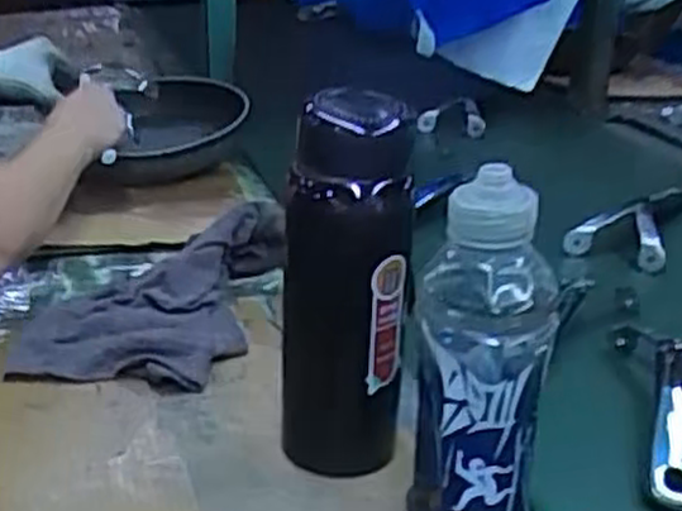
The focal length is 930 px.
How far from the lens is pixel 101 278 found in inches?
34.24

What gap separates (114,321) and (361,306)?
27.5cm

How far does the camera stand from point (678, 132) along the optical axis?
137.9 cm

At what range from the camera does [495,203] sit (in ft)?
1.53

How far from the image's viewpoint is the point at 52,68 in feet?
3.48

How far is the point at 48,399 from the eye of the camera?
0.69 m

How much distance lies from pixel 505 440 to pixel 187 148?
65.2 cm

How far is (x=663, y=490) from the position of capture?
1.986 feet

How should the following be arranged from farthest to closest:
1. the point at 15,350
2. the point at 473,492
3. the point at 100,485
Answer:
the point at 15,350
the point at 100,485
the point at 473,492

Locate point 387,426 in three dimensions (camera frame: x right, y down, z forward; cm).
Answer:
(2.6, 11.1, 61.0)

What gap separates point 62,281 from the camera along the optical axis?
84.3 cm

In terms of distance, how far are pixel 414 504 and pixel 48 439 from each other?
268mm

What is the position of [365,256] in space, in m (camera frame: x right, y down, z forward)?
(0.011, 0.001, 0.563)

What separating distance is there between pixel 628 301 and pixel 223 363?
0.35 metres

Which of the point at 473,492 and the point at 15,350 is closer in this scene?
the point at 473,492

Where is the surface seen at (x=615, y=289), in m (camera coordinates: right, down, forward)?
(0.222, 0.031, 0.843)

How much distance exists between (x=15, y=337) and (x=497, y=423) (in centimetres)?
45.5

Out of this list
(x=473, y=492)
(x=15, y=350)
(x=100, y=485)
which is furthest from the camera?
(x=15, y=350)

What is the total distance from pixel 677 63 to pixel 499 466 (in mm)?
1362

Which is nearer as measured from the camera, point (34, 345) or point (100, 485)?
point (100, 485)

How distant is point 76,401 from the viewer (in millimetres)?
687

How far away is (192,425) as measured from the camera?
0.65m
